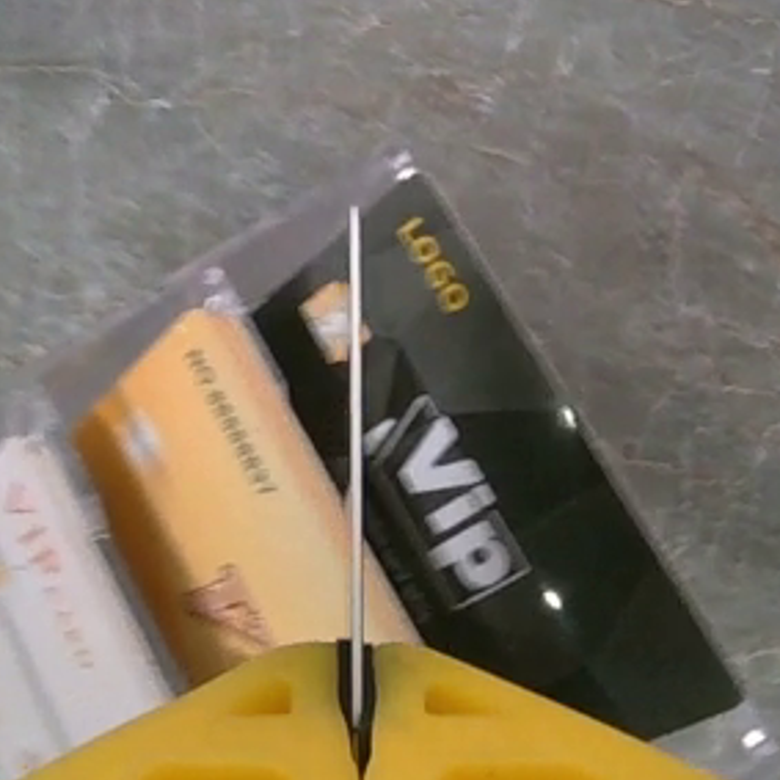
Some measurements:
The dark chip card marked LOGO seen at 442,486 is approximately 1.3 cm in width.
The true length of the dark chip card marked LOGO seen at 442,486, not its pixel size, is 2.9 cm.
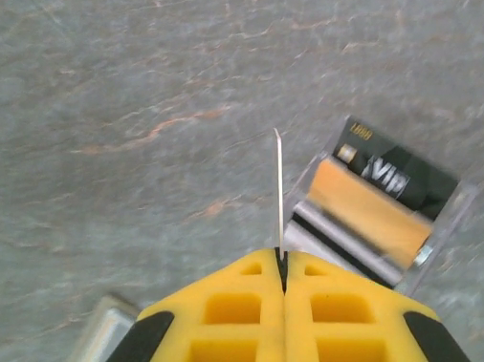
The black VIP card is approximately 3.4 cm in width.
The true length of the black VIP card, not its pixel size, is 8.4 cm.
